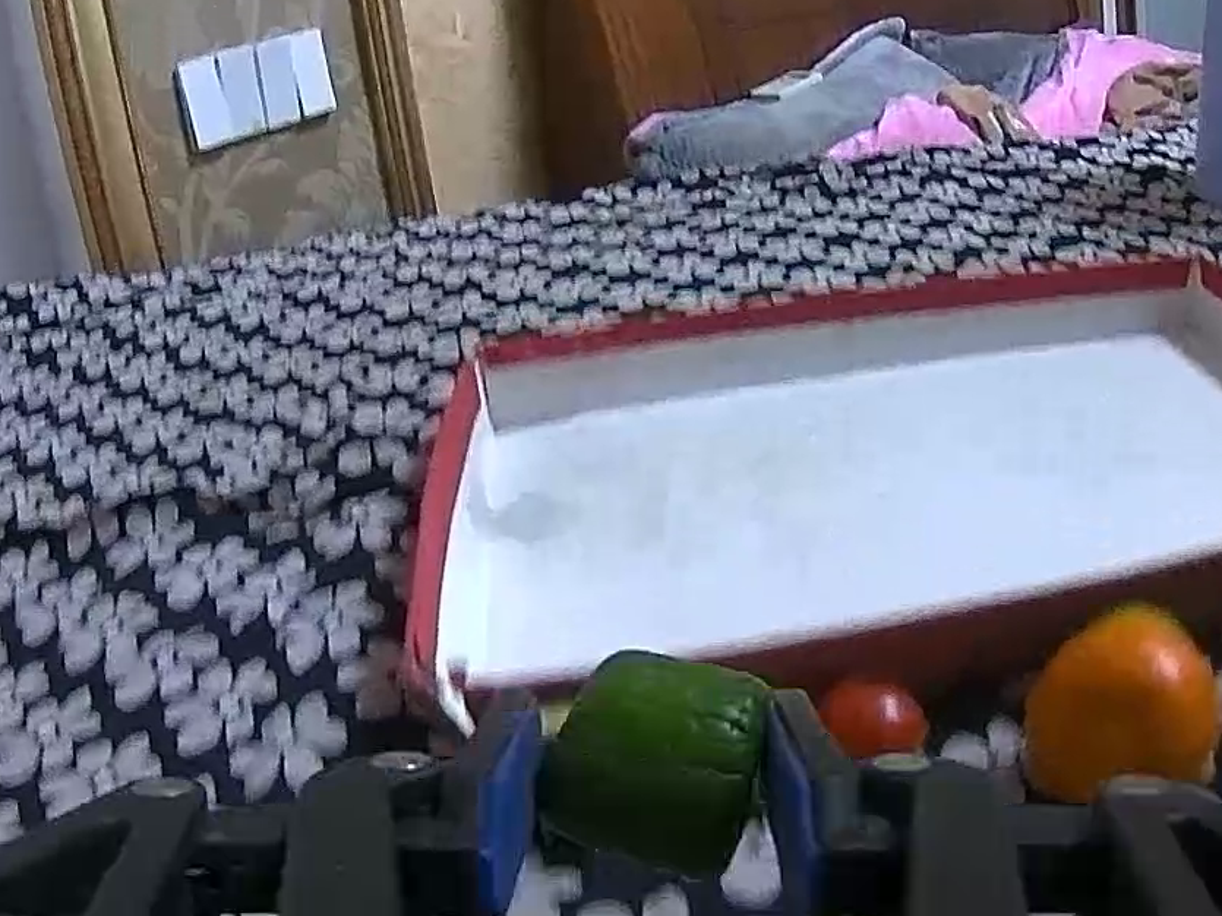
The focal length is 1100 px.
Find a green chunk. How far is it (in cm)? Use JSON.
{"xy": [657, 754], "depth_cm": 13.2}
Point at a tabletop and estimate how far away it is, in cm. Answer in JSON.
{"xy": [32, 542], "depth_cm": 39.1}
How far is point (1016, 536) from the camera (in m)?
0.328
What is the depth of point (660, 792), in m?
0.130
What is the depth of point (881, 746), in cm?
24.4
